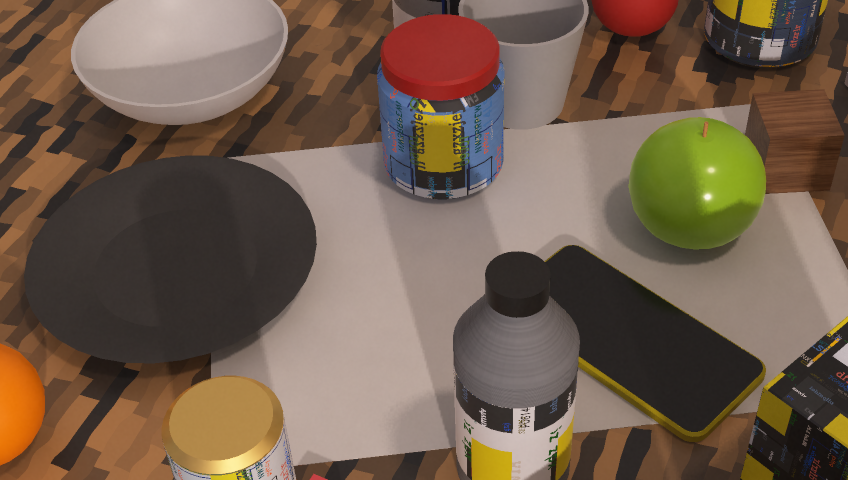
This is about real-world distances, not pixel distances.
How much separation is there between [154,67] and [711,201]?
17.25 inches

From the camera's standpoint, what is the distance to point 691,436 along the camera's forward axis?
672mm

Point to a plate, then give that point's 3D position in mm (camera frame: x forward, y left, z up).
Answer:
(170, 259), at (786, 162, -12)

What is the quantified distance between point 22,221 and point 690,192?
1.430ft

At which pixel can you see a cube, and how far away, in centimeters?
[795, 139], 78.2 centimeters

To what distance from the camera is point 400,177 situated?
2.678ft

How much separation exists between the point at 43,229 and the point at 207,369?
157 mm

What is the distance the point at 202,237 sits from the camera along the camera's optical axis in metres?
0.799

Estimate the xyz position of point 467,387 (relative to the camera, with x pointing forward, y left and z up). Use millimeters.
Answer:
(594, -21, -71)

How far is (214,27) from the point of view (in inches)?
37.22

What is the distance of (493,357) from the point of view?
57.6 cm

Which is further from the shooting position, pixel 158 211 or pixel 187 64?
pixel 187 64

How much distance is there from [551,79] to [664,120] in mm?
94

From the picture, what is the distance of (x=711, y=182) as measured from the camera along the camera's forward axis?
727mm

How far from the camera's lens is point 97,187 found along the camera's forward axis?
81.9cm

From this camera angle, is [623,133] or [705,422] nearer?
[705,422]

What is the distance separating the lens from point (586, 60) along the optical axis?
92.6 centimetres

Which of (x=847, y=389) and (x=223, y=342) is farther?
(x=223, y=342)

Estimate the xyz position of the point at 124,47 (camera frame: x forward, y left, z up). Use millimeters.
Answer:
(927, 225, 145)
